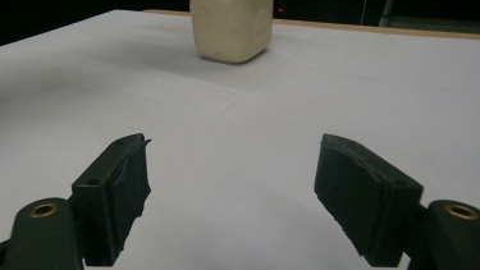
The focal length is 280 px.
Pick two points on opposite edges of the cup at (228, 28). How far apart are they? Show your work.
Real span ≈ 9.6 cm
Opposite edges: (192, 28), (272, 28)
Span in the image = 272 − 192 = 80 px
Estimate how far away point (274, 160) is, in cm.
19.7
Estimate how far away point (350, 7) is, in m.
1.414
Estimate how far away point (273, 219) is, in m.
0.159
